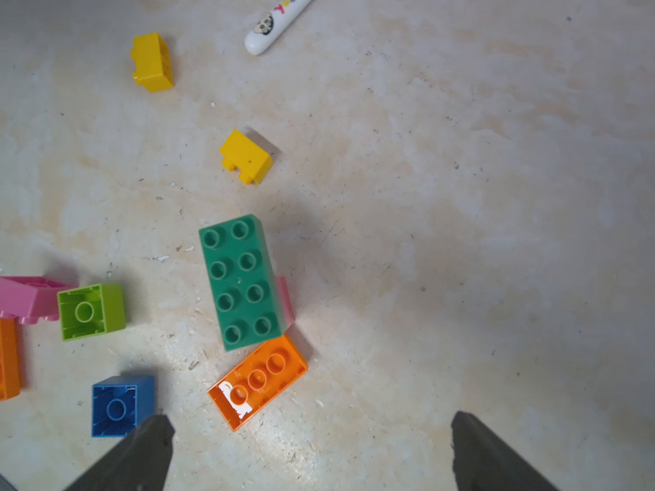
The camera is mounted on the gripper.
Prompt: Which way, left or right in the image, would the pink brick at (22, 298) be shoved if the orange oblong plastic brick at (272, 366) were pushed straight into it?
Response: Left

Prompt: If the orange oblong plastic brick at (272, 366) were shoved straight away from the pink brick at (22, 298), which way would it slide in the camera's view, right or left?
Response: Right

Prompt: If pixel rows were numbered from the bottom of the photo upward, which of the dark green oblong lego brick at (238, 263) or the blue square plastic brick at (124, 394) would sit on a higher-numbered row?
Response: The dark green oblong lego brick

Prompt: Viewing this photo on a small screen that starts at the top and scrolls down, which of the blue square plastic brick at (124, 394) or the pink brick at (22, 298) comes into view last?
Response: The blue square plastic brick

